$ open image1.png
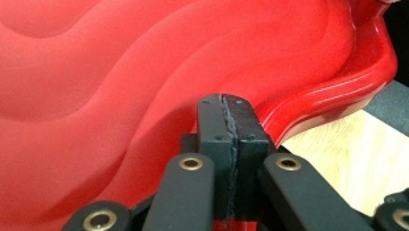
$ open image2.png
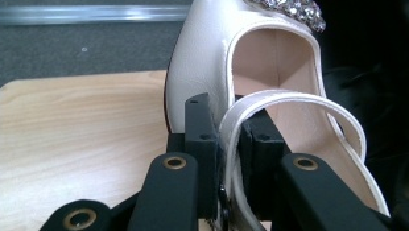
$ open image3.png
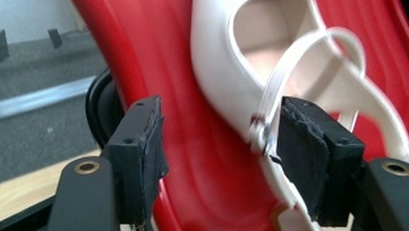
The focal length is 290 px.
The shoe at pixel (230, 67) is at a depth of 15.1 cm.
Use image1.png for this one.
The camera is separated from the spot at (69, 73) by 9.1 cm.
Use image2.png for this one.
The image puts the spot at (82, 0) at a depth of 121.2 cm.
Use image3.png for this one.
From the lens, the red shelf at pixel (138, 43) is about 16.9 cm away.
